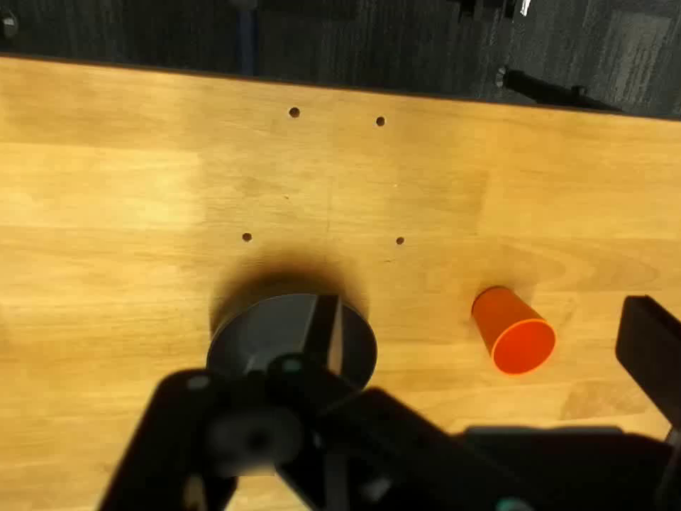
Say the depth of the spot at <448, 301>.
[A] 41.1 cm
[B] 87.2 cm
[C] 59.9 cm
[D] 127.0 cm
C
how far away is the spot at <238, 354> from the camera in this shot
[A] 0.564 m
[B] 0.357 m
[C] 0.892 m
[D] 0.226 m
A
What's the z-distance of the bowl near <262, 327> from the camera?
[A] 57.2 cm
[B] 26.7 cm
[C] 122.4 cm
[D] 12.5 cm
A
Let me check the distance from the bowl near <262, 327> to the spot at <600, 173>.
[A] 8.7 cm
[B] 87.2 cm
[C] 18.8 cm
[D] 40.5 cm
D
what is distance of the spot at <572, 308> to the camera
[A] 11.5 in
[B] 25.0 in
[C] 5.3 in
B
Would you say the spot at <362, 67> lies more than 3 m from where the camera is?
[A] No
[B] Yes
A
